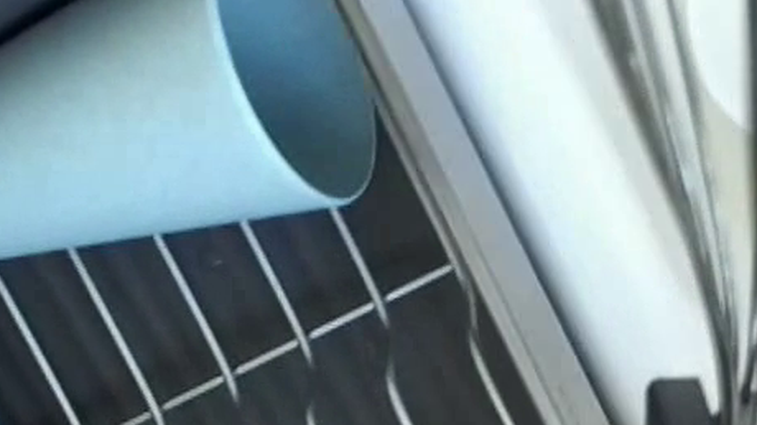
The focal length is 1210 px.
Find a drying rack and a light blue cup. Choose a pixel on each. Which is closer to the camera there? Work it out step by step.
Drying rack: pixel (288, 387), depth ≈ 42.7 cm
Light blue cup: pixel (163, 116), depth ≈ 32.5 cm
Comparison: 32.5 < 42.7
Closer: light blue cup
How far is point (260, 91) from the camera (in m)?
0.362
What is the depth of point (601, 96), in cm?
43.6
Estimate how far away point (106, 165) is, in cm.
33.8
